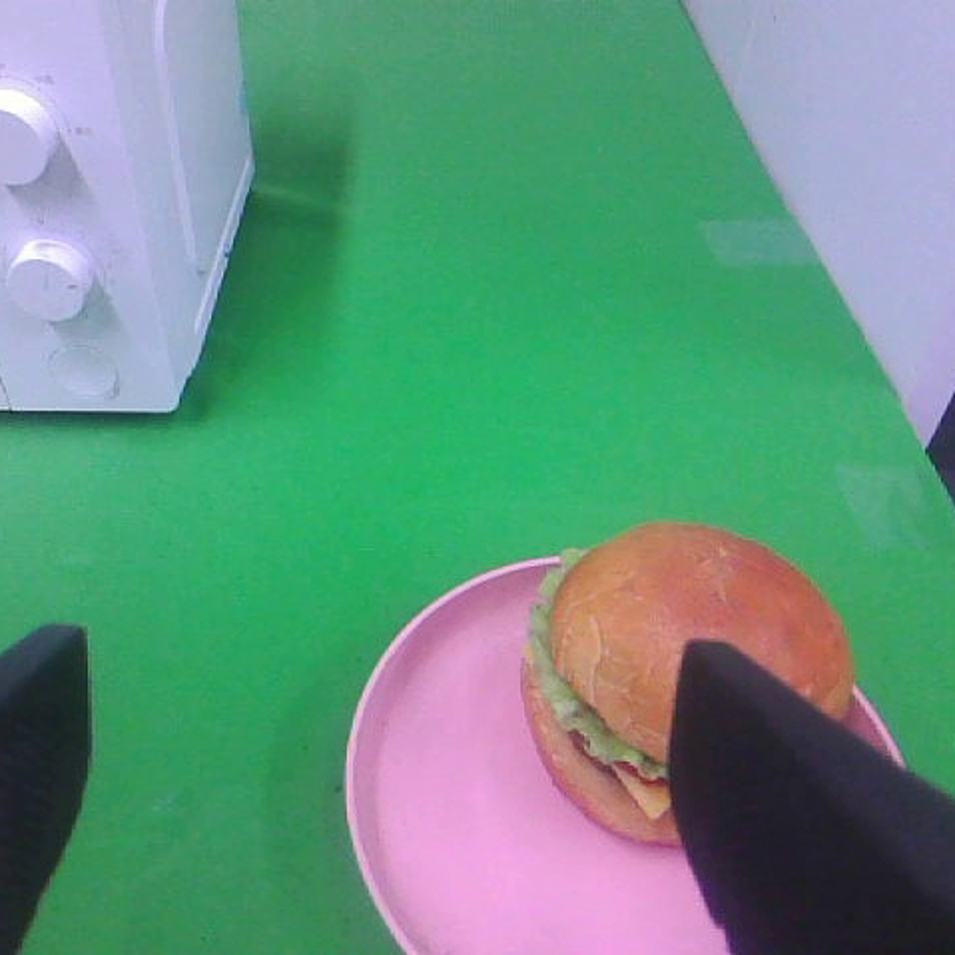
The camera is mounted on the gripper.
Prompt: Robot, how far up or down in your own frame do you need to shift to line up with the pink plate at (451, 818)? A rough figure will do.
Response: 8in down

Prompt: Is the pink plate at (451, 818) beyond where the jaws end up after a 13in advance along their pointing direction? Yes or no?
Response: No

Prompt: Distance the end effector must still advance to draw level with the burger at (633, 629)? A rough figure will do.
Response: 8in

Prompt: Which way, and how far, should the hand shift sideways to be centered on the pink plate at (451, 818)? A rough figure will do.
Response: 1in right

